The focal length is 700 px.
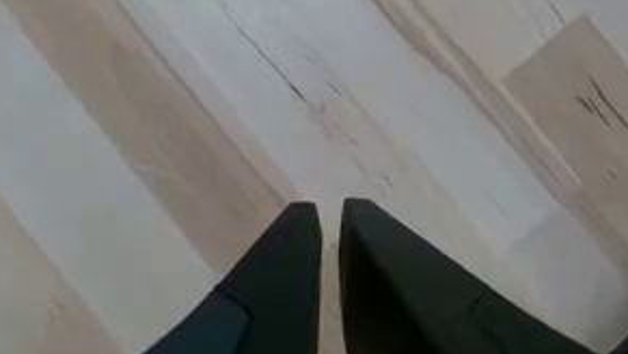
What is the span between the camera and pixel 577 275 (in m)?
0.280

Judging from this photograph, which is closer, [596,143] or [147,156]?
[147,156]

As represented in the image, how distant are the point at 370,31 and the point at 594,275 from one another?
5.01 inches

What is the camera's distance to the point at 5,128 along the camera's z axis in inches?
9.87

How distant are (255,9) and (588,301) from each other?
0.169 metres

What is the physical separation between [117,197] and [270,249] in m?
0.186

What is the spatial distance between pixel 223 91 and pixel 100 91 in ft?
0.151

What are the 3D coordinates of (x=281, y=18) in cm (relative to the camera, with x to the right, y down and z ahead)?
(-1.3, -6.0, 26.3)

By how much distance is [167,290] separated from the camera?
260 millimetres

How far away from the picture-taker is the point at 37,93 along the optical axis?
25.2cm

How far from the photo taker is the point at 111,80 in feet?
0.838

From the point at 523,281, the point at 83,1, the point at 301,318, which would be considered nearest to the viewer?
the point at 301,318

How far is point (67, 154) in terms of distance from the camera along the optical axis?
0.254 metres

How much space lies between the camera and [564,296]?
0.918ft

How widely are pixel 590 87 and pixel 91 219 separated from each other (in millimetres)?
198

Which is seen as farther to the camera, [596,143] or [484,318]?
[596,143]

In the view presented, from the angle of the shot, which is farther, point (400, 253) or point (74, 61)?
point (74, 61)

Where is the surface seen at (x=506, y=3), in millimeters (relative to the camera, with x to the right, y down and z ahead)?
(74, -68, 274)

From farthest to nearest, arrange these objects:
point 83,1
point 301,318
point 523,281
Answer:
point 523,281 → point 83,1 → point 301,318

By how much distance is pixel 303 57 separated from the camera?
0.868 ft

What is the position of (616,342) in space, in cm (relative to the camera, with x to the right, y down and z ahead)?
(11.5, 6.2, 28.3)

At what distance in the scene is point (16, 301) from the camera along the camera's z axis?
253mm

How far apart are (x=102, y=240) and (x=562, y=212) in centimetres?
17.5
